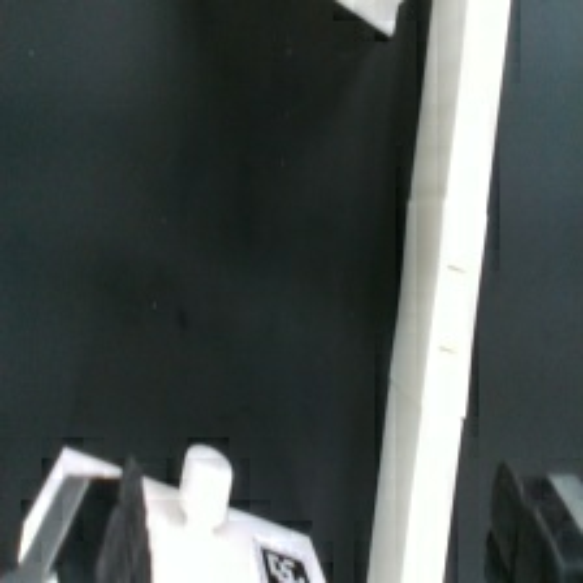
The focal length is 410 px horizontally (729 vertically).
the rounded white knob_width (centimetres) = 1.9
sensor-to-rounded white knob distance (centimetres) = 15.8
